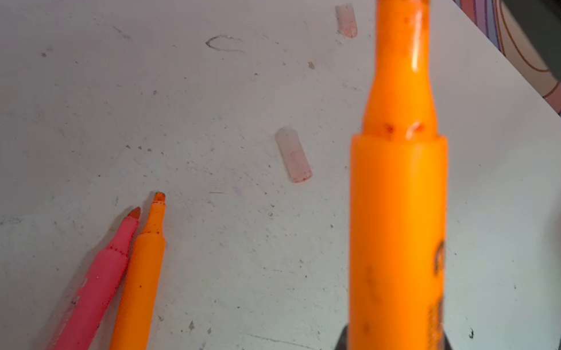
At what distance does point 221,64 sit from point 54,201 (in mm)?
139

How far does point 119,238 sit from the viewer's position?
0.239 m

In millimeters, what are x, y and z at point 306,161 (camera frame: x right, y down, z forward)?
(23, -10, 306)

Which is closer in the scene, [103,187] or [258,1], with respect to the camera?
[103,187]

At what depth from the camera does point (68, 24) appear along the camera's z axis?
30.0cm

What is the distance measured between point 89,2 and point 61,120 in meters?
0.096

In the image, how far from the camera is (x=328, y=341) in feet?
0.827

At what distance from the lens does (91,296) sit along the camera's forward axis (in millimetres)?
222

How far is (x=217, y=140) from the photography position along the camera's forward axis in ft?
0.962

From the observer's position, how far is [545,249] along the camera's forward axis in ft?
1.126

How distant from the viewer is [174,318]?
0.238 m

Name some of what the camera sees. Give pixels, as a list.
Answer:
- neon orange uncapped marker pen (398, 257)

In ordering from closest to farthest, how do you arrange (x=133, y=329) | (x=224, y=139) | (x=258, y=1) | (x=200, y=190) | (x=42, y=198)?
(x=133, y=329) < (x=42, y=198) < (x=200, y=190) < (x=224, y=139) < (x=258, y=1)

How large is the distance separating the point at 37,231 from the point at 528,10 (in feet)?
0.811

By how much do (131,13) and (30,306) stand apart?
0.193m

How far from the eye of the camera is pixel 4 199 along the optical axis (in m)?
0.243

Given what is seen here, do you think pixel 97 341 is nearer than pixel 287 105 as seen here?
Yes

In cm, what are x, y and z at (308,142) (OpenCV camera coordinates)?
(2.5, -2.5, 31.5)
